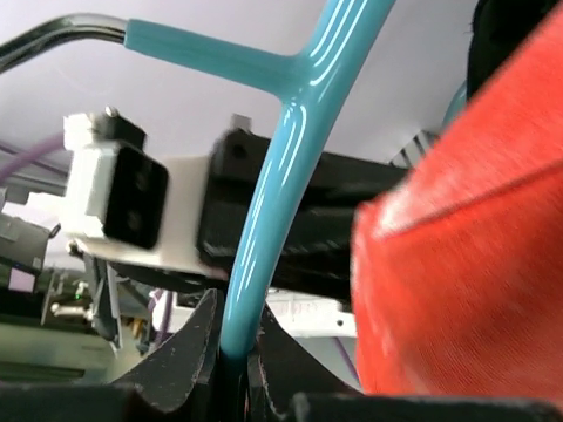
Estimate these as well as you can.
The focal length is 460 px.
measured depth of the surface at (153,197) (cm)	20.7
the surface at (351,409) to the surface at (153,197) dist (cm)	18.7
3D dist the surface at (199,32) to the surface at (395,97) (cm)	29.1
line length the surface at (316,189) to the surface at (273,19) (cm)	41.2
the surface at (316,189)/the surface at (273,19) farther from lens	surface at (273,19)
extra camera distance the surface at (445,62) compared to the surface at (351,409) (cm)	60.0
